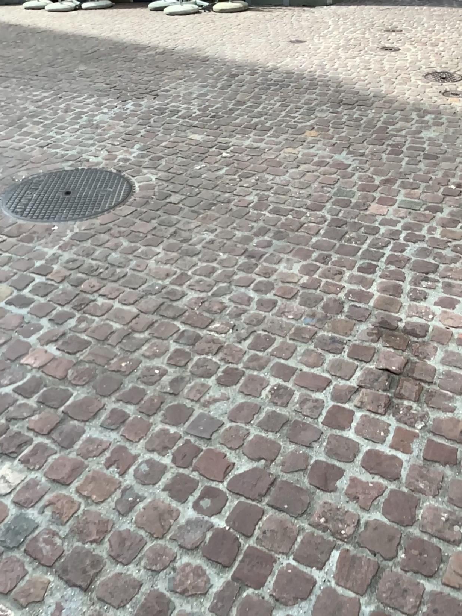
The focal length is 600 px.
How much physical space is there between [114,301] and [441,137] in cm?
249

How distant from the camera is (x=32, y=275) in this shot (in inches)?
102

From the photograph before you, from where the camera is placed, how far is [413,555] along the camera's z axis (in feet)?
4.82

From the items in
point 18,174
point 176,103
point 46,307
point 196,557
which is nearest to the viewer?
point 196,557

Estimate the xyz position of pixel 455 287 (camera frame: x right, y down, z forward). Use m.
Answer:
(0.89, -0.08, 2.41)

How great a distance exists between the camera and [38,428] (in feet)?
6.09

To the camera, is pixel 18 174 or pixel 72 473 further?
pixel 18 174

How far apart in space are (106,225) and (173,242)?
15.6 inches

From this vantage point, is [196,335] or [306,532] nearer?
[306,532]

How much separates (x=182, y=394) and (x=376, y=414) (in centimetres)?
62

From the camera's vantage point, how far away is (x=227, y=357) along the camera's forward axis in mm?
2100

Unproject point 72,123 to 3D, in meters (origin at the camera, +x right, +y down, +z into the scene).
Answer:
(-1.12, -1.30, 4.29)

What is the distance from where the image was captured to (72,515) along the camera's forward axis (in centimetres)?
159

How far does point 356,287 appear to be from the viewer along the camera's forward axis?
8.02 feet

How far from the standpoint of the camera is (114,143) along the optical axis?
3913mm

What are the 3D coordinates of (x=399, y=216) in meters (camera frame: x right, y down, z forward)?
(0.81, -0.44, 2.94)

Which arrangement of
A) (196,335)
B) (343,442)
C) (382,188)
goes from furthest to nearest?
(382,188) > (196,335) > (343,442)

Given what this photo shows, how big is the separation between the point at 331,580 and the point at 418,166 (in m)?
2.62

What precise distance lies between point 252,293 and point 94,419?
0.85 meters

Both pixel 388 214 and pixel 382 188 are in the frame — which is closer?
pixel 388 214

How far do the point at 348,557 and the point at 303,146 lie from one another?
9.13ft

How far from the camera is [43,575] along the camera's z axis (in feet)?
4.78

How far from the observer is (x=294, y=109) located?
4.35 metres
